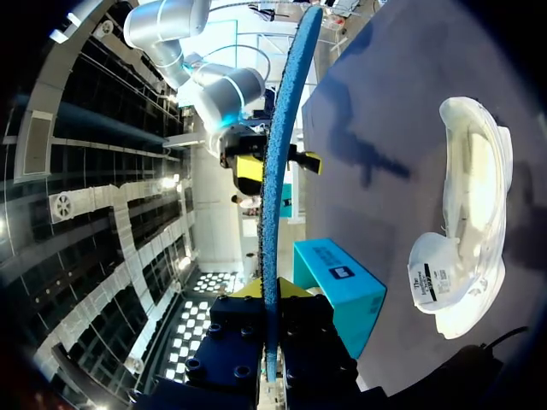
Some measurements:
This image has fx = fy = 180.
From the camera's point of view, is pixel x=279, y=55 more than 500 cm away?
A: No
B: Yes
-> A
Pixel x=197, y=158 is further than pixel x=342, y=272 by how much?
A: 357.1 cm
B: 723.1 cm
-> B
Distance of pixel x=422, y=222 from the lens?
A: 128.3 cm
B: 72.5 cm
C: 23.1 cm
D: 40.9 cm
-> C
Find the distance between pixel x=244, y=96 and the camera.
A: 18.1 cm
B: 34.9 cm
-> B
pixel x=290, y=231 or pixel x=361, y=86 nearer to camera
A: pixel x=290, y=231
B: pixel x=361, y=86
-> B
Pixel x=279, y=55 from pixel x=361, y=86, distance?
A: 508.6 cm
B: 857.0 cm
C: 179.2 cm
D: 301.9 cm
-> D
